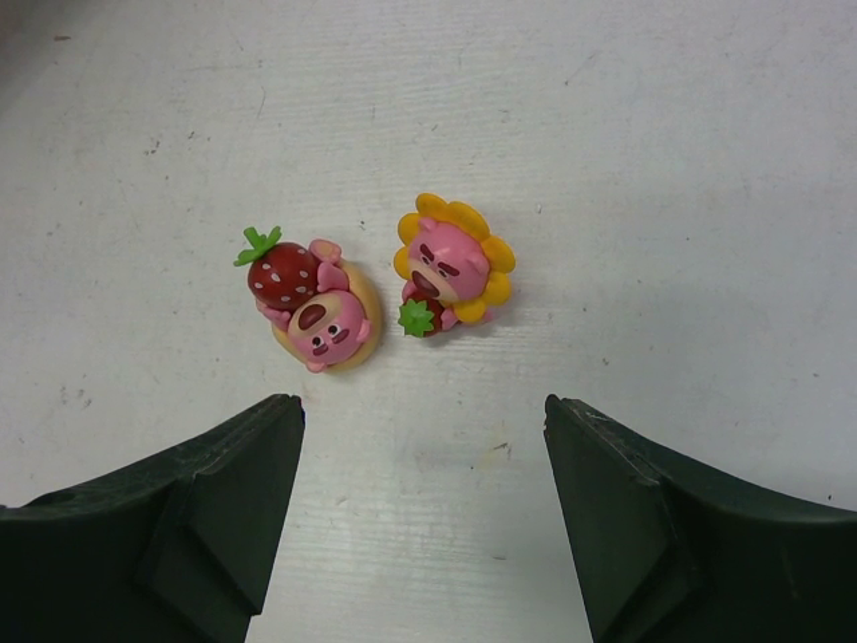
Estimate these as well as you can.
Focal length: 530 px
Q: How far should the end effector advance along its axis to be level with the strawberry at [284, 271]? (in cm) Round it.
A: ~8 cm
Q: How far left or right should I steer the arm to line up with the strawberry at [284, 271]? (in cm) Round it.
A: Left by 6 cm
Q: Is the flower toy at [453, 264] less than 10 cm from the gripper's fingertips? Answer yes or no.
A: Yes
